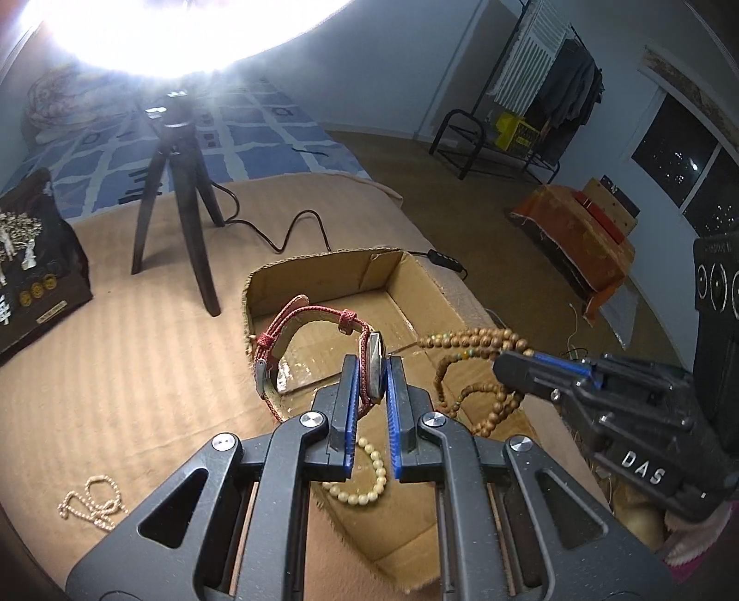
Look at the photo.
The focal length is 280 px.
<question>What's the depth of the open cardboard box seen at (x=407, y=282) in this frame?</question>
<answer>Around 29.7 centimeters.</answer>
<question>What depth would a depth sensor at the camera report for the red woven strap seen at (x=296, y=319)?</question>
<answer>Looks like 12.7 centimeters.</answer>
<question>Pixel (x=386, y=450) is how far from the red woven strap seen at (x=296, y=319)?</question>
<answer>About 15.3 centimeters.</answer>
<question>Next: the black tripod seen at (x=185, y=185) or the watch seen at (x=375, y=365), which is closer to the camera?</question>
<answer>the watch</answer>
